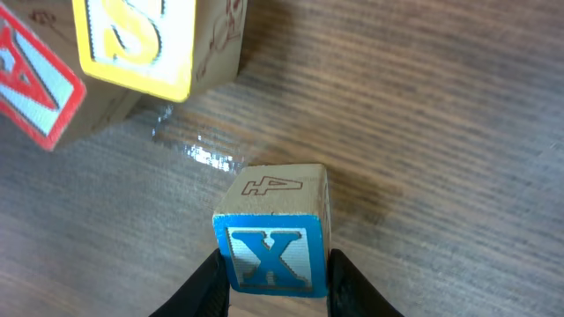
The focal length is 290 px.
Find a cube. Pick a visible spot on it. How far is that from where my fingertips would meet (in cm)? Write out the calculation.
Where the fingertips would meet: pixel (278, 262), depth ≈ 9.5 cm
Cube: pixel (270, 215), depth ≈ 7.5 cm
Forward = object depth - fingertip depth = 7.5 - 9.5 = -2.0 cm
Right of the fingertips ≈ -0.2 cm
Down from the fingertips ≈ -2.0 cm
Total distance = sqrt(forward^2 + right^2 + down^2) = sqrt((-2.0)^2 + (-0.2)^2 + (-2.0)^2) = 2.8 cm
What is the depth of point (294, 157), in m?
0.099
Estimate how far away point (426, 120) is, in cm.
8.4
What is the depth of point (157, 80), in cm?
6.5
